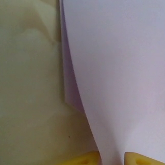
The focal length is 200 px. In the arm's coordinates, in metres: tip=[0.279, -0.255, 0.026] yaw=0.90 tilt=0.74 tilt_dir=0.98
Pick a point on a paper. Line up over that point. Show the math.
Paper: at (135, 55)
Where the gripper would land: (112, 161)
Error right in the image ≈ 0.022 m
Error up in the image ≈ 0.045 m
Image right, in the arm's axes = (cos(yaw), sin(yaw)) = (cos(0.90), sin(0.90)) = (0.622, 0.783)
Image up, in the arm's axes = (-sin(yaw), cos(yaw)) = (-0.783, 0.622)
Move = error right × image right + error up × image up = 0.022 × (0.622, 0.783) + 0.045 × (-0.783, 0.622) = (-0.022, 0.045) m
Target = tip + move = (0.279, -0.255) + (-0.022, 0.045) = (0.257, -0.210) m
Length of the move = √((-0.022)² + 0.045²) = 0.050 m
Lined up to begin with (within 0.02 m)? 0.050 ≥ 0.02, so no
